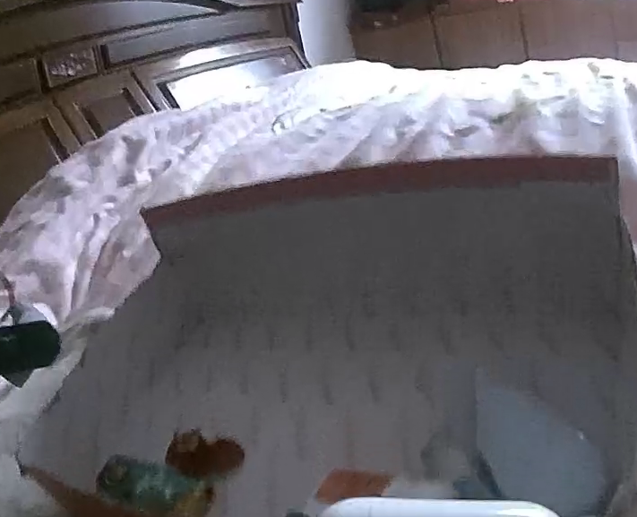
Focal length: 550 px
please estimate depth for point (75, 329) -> Roughly 45.5 cm
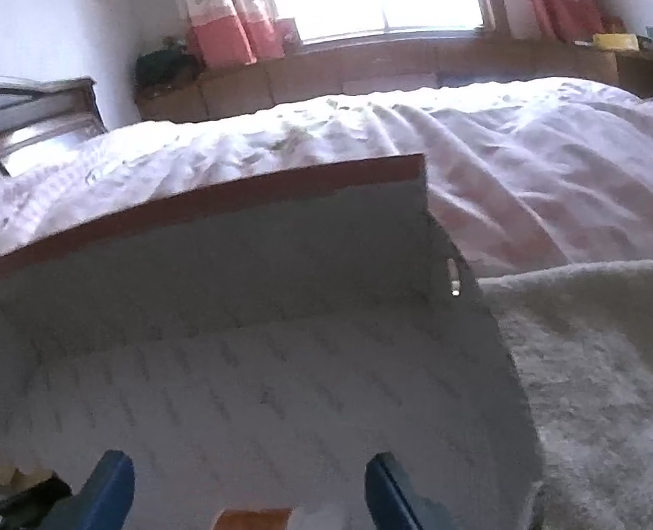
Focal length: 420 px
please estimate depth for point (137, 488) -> Roughly 15.5 cm
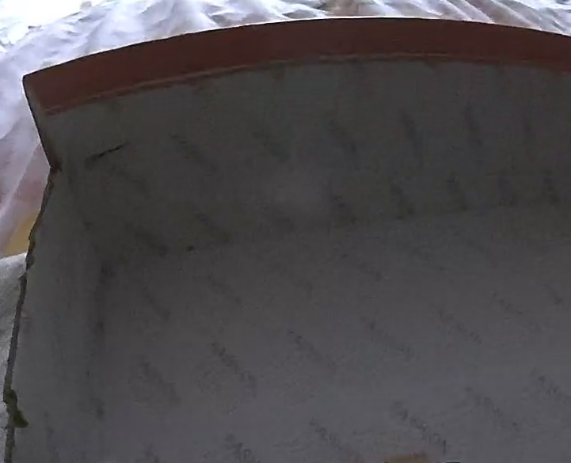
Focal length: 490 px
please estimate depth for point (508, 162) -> Roughly 19.0 cm
